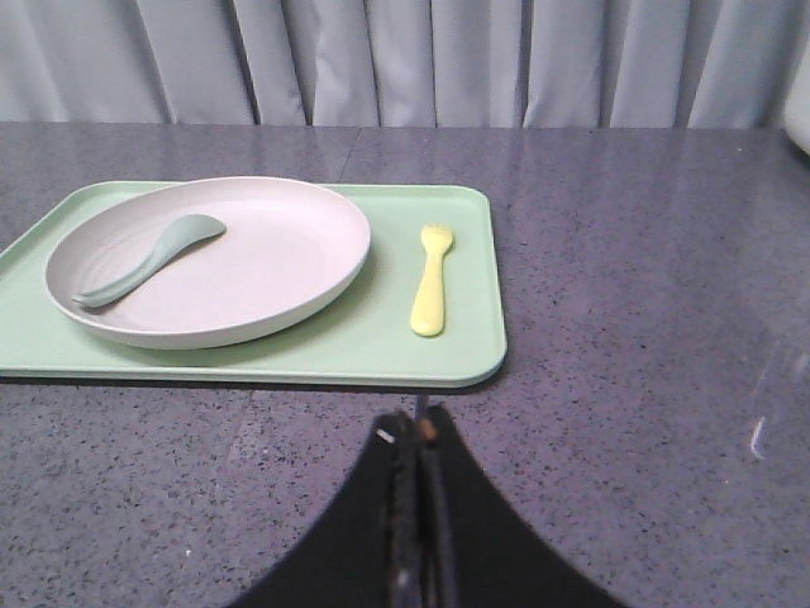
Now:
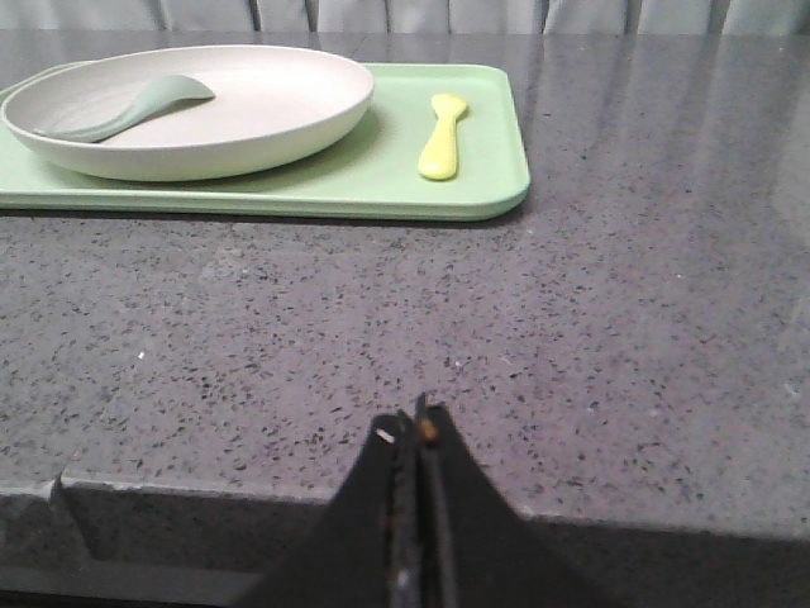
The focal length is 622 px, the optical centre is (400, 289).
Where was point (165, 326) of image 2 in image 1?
[203, 518]
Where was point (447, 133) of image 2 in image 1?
[435, 278]
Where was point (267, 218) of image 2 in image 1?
[281, 384]
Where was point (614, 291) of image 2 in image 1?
[575, 472]
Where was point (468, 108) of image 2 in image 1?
[453, 241]
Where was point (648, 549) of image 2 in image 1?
out of view
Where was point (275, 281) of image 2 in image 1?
[291, 463]
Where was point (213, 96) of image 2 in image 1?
[225, 230]
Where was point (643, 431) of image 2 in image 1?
out of view
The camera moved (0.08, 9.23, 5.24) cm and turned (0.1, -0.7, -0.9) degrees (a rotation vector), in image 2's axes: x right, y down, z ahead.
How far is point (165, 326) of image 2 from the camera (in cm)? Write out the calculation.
In image 1: (203, 518)
Lens distortion: small
Without the rotation = (203, 518) rotated by (-0.1, 0.7, 0.9) degrees = (208, 515)
Parallax in y = 515 - 326 = 189 px
Pixels from centre = 515 - 289 = 226 px
Depth = (focal length * move down - pixels from centre * move ahead) / parallax = (622 * 9.23 - 226 * 5.24) / 189 = (5741.06 - 1184.24) / 189 = 4556.82 / 189 = 24.1 cm
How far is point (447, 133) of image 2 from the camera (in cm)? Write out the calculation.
In image 1: (435, 278)
Lens distortion: small
Without the rotation = (435, 278) rotated by (-0.1, 0.7, 0.9) degrees = (443, 280)
Parallax in y = 280 - 133 = 147 px
Pixels from centre = 280 - 289 = -9 px
Depth = (focal length * move down - pixels from centre * move ahead) / parallax = (622 * 9.23 - (-9) * 5.24) / 147 = (5741.06 - (-47.16)) / 147 = 5788.22 / 147 = 39.4 cm
